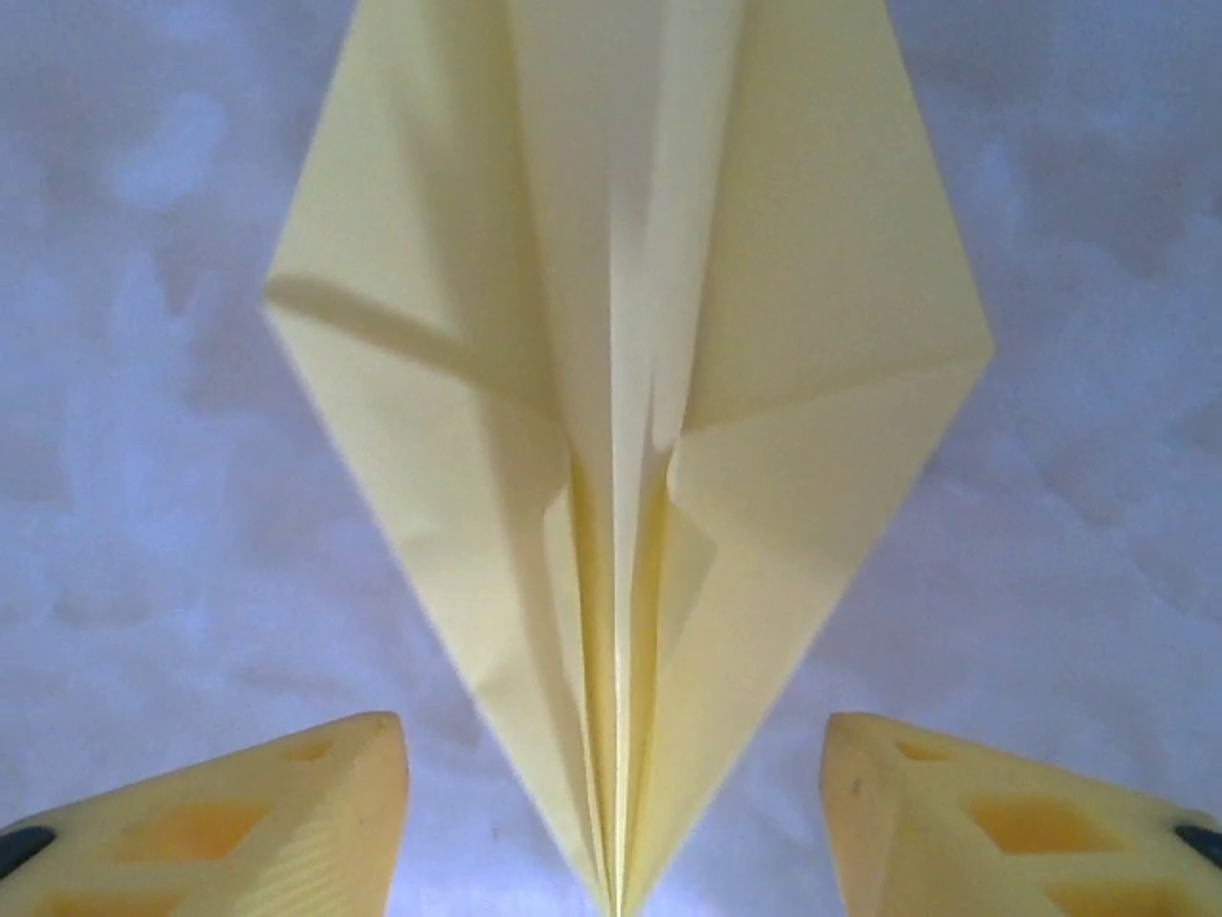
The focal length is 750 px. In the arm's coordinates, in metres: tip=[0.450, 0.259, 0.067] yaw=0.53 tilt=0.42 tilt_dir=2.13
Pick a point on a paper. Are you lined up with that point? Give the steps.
Paper: at (625, 310)
Where the gripper would land: (617, 672)
Error right in the image: about 0.001 m
Error up in the image: about 0.060 m
Image right, in the arm's axes = (cos(yaw), sin(yaw)) = (cos(0.53), sin(0.53)) = (0.863, 0.506)
Image up, in the arm's axes = (-sin(yaw), cos(yaw)) = (-0.506, 0.863)
Move = error right * image right + error up * image up = 0.001 * (0.863, 0.506) + 0.060 * (-0.506, 0.863) = (-0.029, 0.052) m
Target = tip + move = (0.450, 0.259) + (-0.029, 0.052) = (0.421, 0.311) m
Distance to move = sqrt((-0.029)^2 + 0.052^2) = 0.060 m
Lined up (within 0.02 m)? 0.060 >= 0.02, so no
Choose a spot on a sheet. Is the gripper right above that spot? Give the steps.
Sheet: at (205, 600)
Where the gripper would land: (617, 672)
Error right in the image: about -0.081 m
Error up in the image: about 0.008 m
Image right, in the arm's axes = (cos(yaw), sin(yaw)) = (cos(0.53), sin(0.53)) = (0.863, 0.506)
Image up, in the arm's axes = (-sin(yaw), cos(yaw)) = (-0.506, 0.863)
Move = error right * image right + error up * image up = -0.081 * (0.863, 0.506) + 0.008 * (-0.506, 0.863) = (-0.074, -0.034) m
Target = tip + move = (0.450, 0.259) + (-0.074, -0.034) = (0.376, 0.225) m
Distance to move = sqrt((-0.074)^2 + (-0.034)^2) = 0.081 m
Lined up (within 0.02 m)? 0.081 >= 0.02, so no
